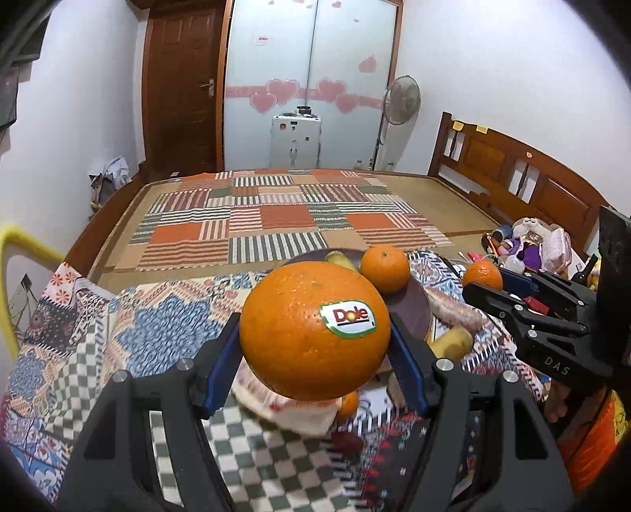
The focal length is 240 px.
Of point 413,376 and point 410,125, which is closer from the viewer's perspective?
point 413,376

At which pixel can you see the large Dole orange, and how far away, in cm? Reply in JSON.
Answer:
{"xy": [314, 329], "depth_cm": 7.9}

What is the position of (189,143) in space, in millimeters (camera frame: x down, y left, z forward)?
(-1185, 1353, 2139)

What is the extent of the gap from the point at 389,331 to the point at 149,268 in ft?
2.23

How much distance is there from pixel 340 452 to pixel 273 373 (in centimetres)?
14.3

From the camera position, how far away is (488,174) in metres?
1.14

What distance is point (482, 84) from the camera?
0.97 m

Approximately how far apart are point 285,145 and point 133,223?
1217 millimetres

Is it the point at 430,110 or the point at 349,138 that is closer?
the point at 430,110

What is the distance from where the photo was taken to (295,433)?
0.16m

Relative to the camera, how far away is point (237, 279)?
314 millimetres

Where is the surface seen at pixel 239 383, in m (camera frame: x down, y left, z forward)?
(0.112, 0.066, 0.179)

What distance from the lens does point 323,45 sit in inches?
58.23

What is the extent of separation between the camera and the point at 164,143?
2.04 meters

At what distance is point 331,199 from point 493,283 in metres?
0.90

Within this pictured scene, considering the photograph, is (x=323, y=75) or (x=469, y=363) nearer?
(x=469, y=363)

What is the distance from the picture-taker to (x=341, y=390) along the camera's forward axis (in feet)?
0.27

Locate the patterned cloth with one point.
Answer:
(79,355)

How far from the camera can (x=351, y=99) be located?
1844mm
